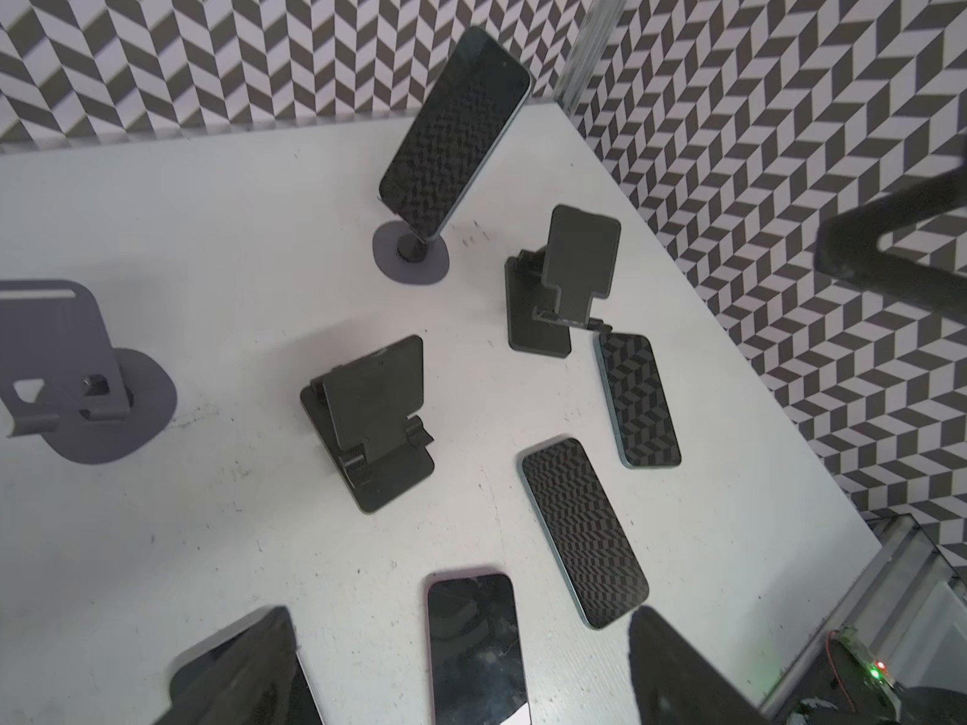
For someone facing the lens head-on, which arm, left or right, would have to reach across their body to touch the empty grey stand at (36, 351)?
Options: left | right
left
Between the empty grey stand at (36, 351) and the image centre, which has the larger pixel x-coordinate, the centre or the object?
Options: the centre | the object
the centre
